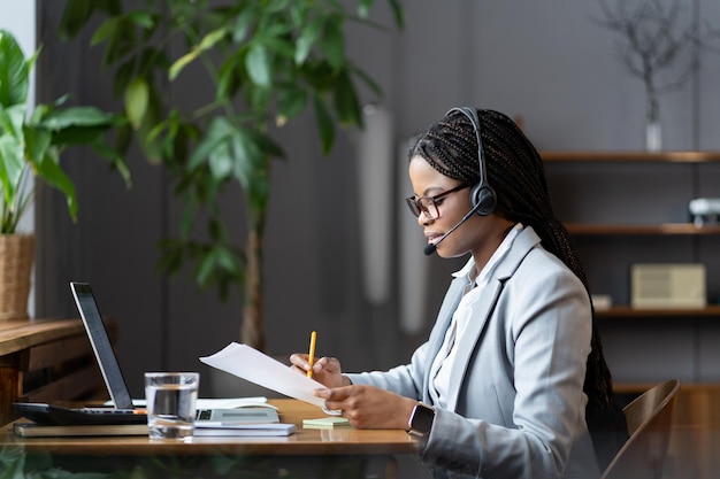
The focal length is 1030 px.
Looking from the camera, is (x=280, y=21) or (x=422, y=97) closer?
(x=280, y=21)

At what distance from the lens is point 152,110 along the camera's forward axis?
3961 mm

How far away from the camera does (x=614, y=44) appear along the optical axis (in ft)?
16.8

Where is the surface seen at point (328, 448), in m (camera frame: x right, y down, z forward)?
(-0.04, 0.29, 1.43)

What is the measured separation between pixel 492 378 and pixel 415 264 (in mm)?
3200

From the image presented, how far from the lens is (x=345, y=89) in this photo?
13.1 feet

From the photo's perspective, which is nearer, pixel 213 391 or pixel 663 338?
pixel 213 391

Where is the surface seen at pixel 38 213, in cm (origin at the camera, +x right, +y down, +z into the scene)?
(-120, -10, 385)

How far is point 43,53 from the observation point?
400cm

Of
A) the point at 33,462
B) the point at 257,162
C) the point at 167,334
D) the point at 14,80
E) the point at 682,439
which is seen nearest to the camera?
the point at 33,462

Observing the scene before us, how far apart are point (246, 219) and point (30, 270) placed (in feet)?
6.84

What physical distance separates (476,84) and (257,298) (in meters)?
1.66

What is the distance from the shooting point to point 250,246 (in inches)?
169

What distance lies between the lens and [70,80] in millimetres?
4613

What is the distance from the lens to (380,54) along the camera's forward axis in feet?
16.8

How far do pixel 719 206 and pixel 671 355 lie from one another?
781mm

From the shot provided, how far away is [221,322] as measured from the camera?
5.03 m

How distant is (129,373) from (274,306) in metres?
0.76

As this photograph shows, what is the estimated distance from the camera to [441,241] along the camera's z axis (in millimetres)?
1925

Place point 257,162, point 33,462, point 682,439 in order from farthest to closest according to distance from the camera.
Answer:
point 257,162, point 682,439, point 33,462

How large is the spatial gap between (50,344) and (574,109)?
323 cm

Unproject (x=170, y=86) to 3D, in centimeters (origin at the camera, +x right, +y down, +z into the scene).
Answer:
(-92, -74, 500)

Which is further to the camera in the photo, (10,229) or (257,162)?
(257,162)
